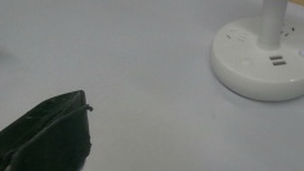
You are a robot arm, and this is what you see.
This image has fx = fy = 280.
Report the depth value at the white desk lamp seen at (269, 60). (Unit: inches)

Around 10.1 inches.

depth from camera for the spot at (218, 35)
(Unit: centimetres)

29.6 centimetres, roughly.

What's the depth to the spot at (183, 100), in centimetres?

Somewhere near 27.3 centimetres.

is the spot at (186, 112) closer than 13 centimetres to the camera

Nope

